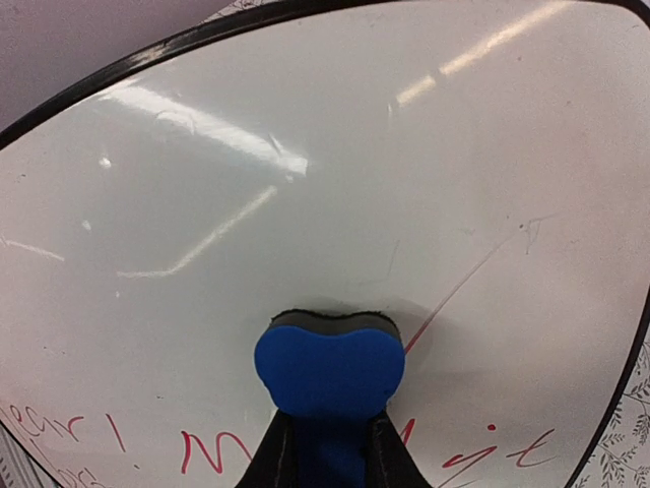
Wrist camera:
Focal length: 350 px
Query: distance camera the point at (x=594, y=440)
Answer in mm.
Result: Roughly 122 millimetres.
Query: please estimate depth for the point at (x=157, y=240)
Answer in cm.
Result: Roughly 9.4 centimetres.
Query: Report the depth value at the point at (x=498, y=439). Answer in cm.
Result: Roughly 11.9 centimetres.
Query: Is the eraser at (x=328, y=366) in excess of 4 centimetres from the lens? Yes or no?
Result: Yes.
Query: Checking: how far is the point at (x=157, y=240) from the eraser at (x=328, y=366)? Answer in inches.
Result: Roughly 2.4 inches.
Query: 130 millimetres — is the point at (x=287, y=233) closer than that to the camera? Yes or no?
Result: Yes.
